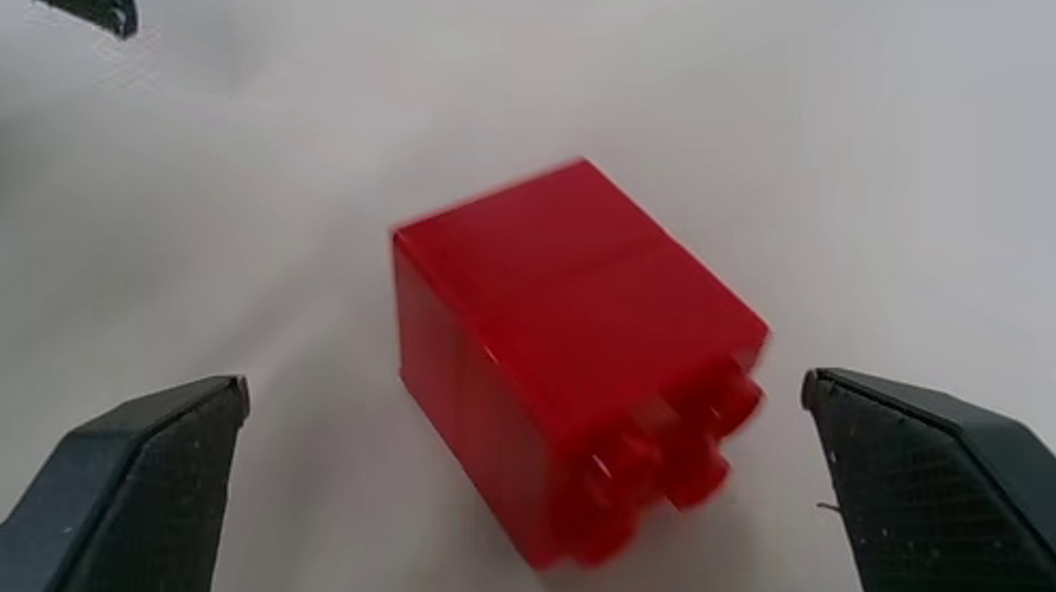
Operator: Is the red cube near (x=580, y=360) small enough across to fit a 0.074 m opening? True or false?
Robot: true
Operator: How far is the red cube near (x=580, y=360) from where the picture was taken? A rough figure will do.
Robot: 10 cm
